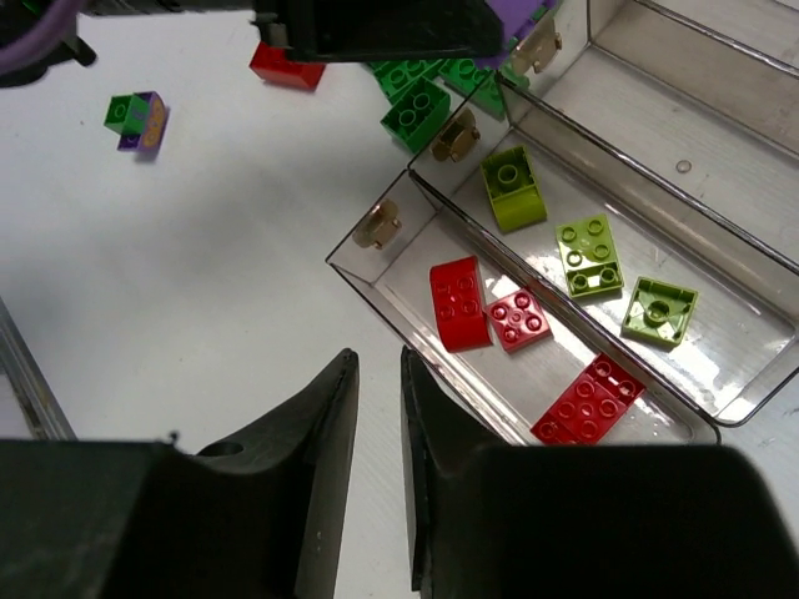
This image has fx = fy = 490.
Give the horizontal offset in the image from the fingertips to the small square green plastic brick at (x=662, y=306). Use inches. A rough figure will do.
Right 6 inches
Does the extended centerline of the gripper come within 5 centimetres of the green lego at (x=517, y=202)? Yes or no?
No
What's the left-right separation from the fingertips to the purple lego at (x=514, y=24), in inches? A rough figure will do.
Right 2 inches
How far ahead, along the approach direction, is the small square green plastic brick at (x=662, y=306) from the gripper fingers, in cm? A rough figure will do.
10 centimetres
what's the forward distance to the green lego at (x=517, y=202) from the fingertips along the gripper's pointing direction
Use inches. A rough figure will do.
7 inches
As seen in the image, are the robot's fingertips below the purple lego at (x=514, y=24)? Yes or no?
Yes
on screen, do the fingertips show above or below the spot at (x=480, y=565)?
Above
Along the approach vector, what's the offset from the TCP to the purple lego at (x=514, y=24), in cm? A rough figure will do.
14 centimetres
